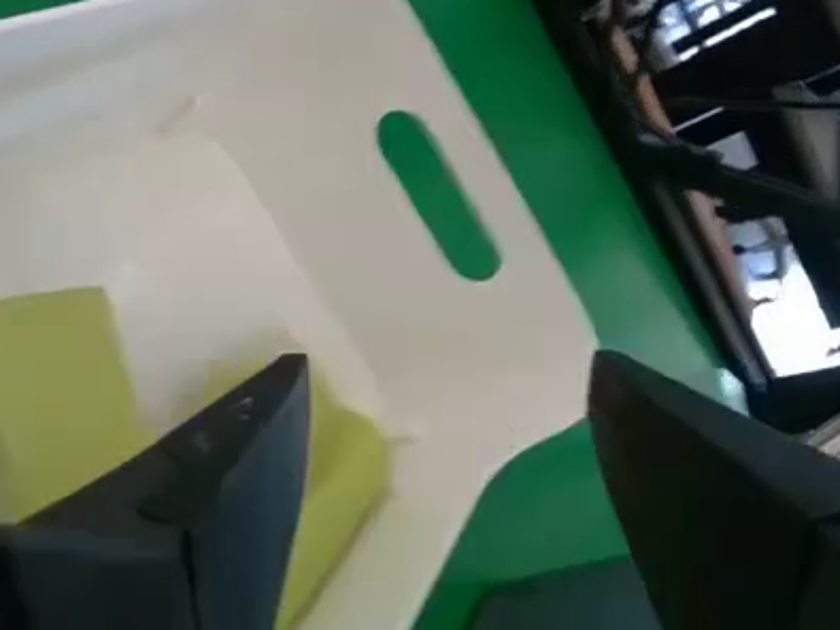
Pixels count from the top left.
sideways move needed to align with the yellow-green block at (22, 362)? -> My estimate is 7.8 centimetres left.
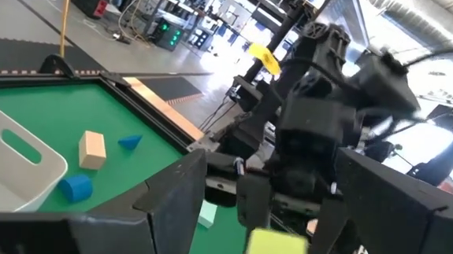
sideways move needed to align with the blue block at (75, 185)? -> My estimate is 24.4 centimetres left.
